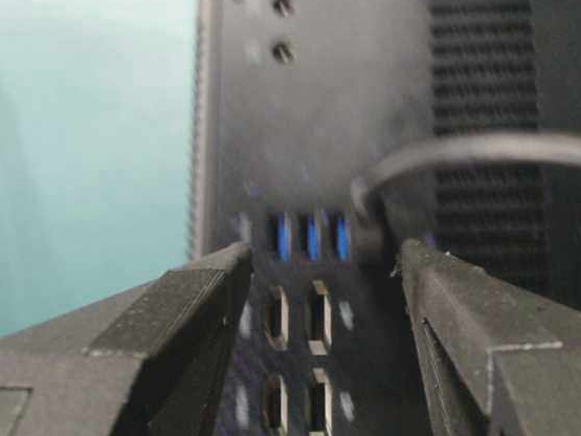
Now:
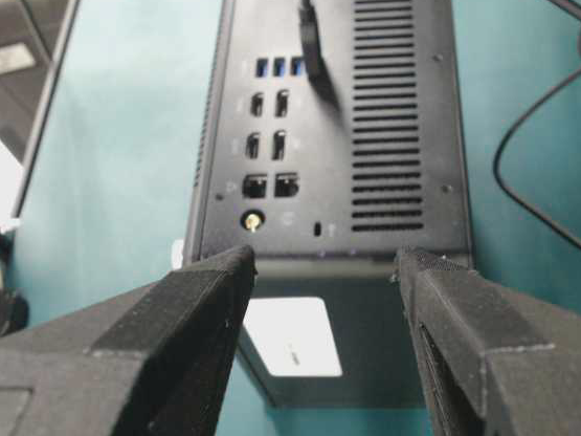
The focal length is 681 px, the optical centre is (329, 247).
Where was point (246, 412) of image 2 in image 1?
out of view
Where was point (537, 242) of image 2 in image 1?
out of view
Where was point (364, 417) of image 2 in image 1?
out of view
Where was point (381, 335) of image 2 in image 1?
out of view
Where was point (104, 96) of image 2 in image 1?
[37, 56]
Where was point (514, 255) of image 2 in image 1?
out of view
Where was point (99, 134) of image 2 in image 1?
[38, 121]
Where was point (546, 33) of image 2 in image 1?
out of view
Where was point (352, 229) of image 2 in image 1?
out of view
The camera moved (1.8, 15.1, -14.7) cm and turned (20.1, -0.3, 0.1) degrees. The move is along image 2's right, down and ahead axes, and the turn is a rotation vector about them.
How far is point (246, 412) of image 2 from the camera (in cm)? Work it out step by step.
In image 1: out of view, so can't triangulate
Estimated depth ~ 42.9 cm
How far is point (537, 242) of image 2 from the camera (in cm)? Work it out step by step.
In image 1: out of view, so can't triangulate
Estimated depth ~ 45.7 cm
